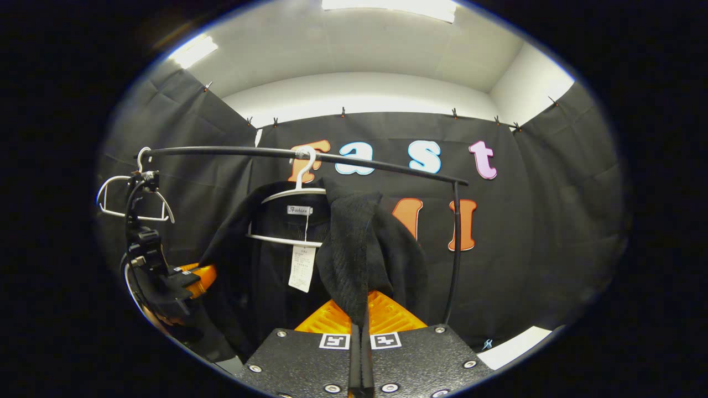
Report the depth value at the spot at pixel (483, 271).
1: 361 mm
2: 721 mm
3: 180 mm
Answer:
2
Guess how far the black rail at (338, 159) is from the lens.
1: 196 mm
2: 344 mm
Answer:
2
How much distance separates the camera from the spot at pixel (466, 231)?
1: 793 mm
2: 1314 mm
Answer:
1
